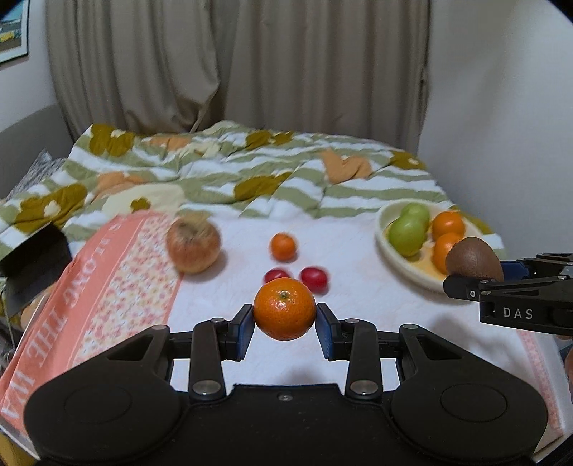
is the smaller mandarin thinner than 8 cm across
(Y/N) Y
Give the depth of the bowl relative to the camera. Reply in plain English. Maybe 37.8 cm.
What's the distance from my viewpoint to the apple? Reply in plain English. 29.4 cm.
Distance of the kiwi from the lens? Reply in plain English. Somewhere near 17.8 cm.
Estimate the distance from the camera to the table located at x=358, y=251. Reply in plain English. It's 37.3 cm away.
